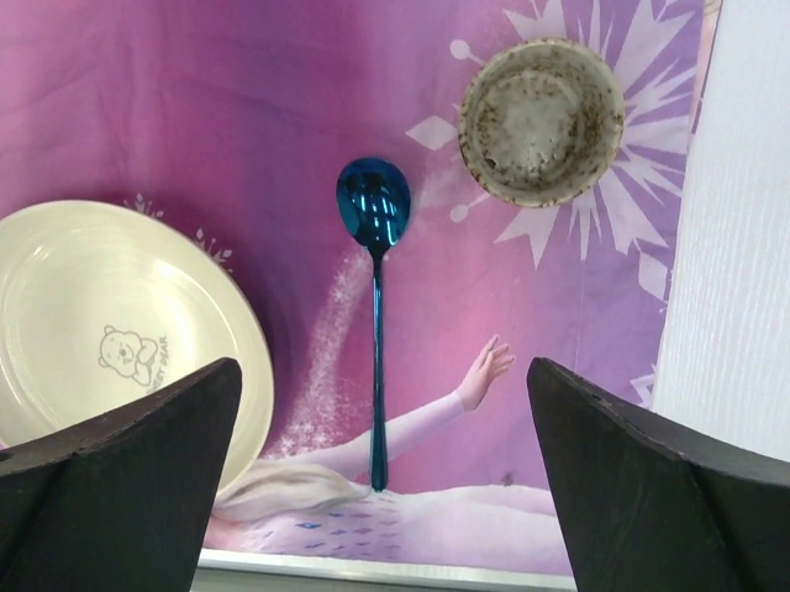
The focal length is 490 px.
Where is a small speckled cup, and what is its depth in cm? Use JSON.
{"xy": [544, 107], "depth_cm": 24.0}
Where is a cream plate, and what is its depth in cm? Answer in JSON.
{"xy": [116, 305], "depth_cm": 29.2}
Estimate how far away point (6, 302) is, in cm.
29.2
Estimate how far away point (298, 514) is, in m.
0.323
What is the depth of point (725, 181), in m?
0.245
